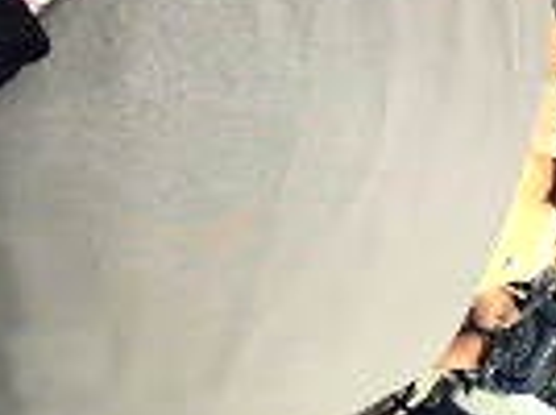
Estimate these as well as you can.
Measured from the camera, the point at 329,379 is 15.9 cm away.
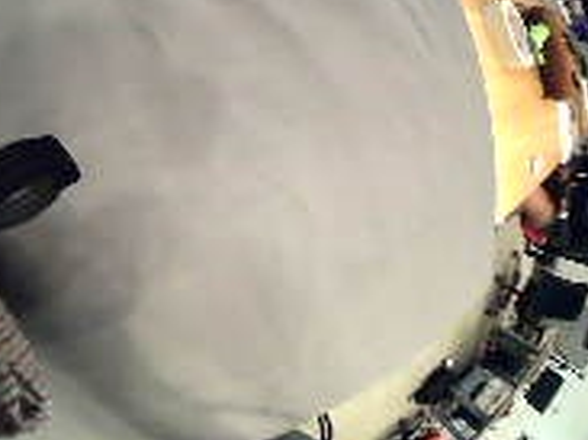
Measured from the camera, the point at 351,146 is 14.1 cm away.
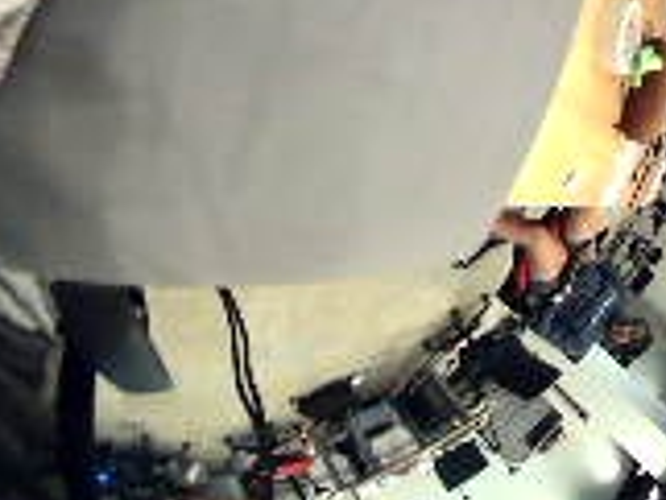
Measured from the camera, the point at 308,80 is 12.1 cm away.
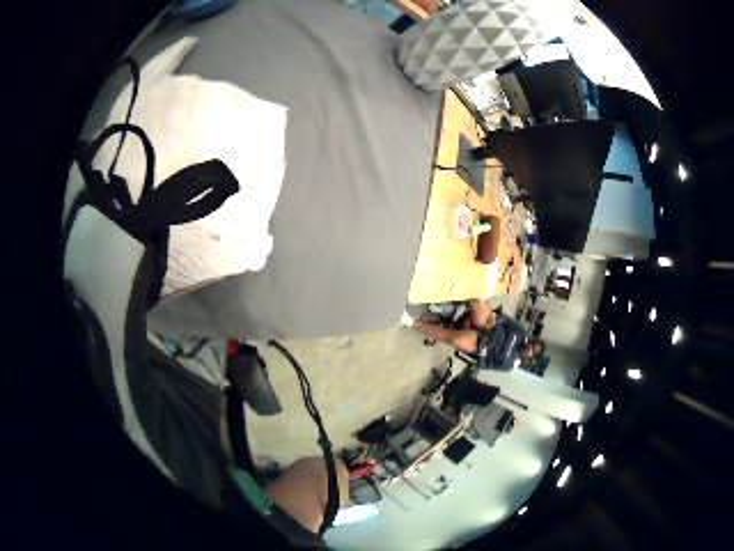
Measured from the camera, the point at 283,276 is 23.4 cm away.
